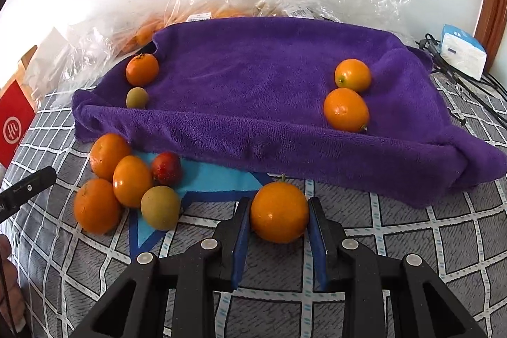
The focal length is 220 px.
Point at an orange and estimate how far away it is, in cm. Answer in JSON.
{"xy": [280, 212], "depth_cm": 9.9}
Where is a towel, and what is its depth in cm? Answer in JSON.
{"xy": [261, 79], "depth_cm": 20.1}
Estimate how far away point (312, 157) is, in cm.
12.3
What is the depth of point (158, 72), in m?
0.225
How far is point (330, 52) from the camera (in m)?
0.240
